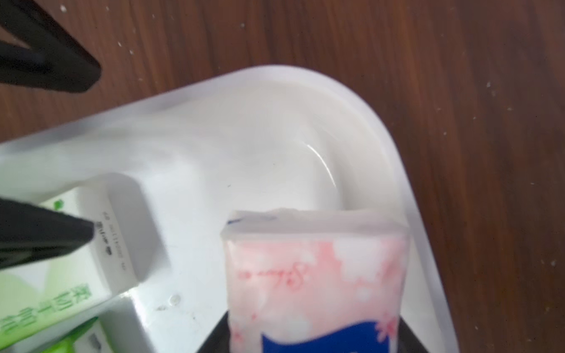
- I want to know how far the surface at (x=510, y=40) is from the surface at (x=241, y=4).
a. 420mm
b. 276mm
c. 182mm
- c.
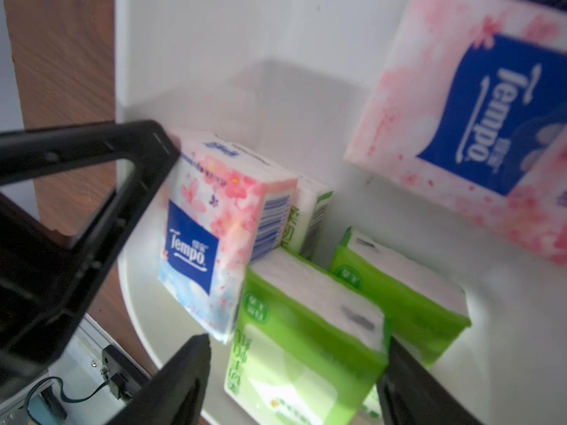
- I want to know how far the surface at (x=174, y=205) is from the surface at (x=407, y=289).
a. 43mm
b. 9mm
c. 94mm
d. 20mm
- c.
